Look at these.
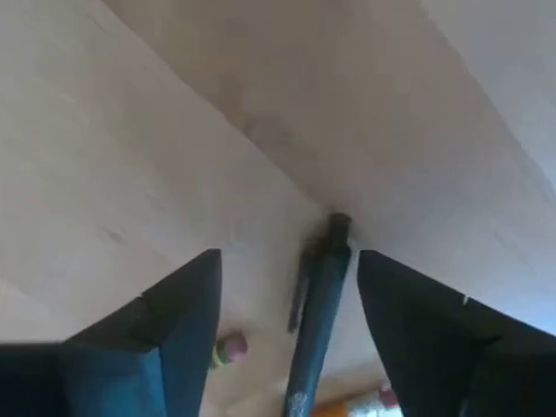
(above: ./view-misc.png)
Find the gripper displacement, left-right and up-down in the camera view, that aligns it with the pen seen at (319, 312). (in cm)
right by 0.7 centimeters and down by 1.3 centimeters
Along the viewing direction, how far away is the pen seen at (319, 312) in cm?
11.2 centimeters
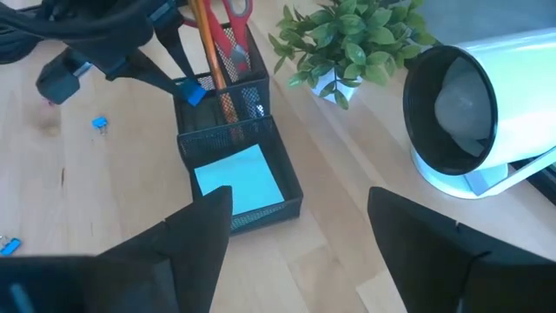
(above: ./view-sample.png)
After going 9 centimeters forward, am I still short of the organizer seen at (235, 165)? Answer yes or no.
yes
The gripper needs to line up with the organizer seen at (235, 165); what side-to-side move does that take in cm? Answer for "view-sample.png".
left by 5.8 centimeters
